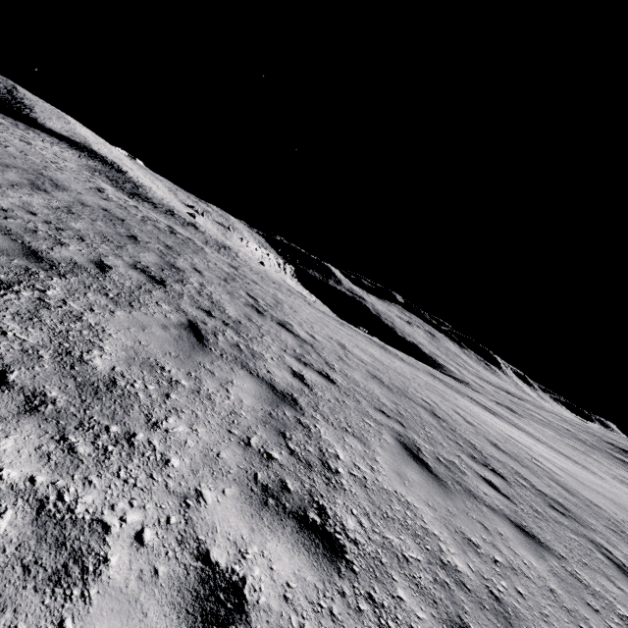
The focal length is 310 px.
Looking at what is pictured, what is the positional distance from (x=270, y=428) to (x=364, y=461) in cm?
139

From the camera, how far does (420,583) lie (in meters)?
2.63

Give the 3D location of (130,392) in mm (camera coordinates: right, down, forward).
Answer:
(-1718, 741, 2947)

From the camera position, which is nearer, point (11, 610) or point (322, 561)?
point (11, 610)

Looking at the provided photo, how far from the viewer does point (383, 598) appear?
7.56ft

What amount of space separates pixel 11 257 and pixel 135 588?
15.2ft

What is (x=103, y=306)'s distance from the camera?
427 centimetres

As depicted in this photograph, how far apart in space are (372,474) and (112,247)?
7138mm

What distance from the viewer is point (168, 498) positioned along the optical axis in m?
2.14

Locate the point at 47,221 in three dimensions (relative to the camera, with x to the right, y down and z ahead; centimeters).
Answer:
(-545, -190, 643)

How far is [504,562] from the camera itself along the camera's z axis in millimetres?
3594

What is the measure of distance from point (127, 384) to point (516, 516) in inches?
236

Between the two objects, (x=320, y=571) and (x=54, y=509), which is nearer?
(x=54, y=509)

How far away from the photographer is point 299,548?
2.33 meters

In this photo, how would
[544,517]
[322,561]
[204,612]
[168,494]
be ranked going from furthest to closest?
[544,517] > [322,561] > [168,494] > [204,612]

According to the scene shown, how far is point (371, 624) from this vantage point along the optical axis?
206 centimetres

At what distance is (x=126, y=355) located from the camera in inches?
137

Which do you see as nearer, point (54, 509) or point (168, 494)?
point (54, 509)

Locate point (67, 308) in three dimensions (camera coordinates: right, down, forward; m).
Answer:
(-2.94, -0.06, 3.74)

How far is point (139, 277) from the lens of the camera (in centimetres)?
624

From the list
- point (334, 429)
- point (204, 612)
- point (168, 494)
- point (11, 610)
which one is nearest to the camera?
point (11, 610)

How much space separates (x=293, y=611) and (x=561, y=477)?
1226 centimetres

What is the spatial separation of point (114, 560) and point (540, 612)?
3940 millimetres
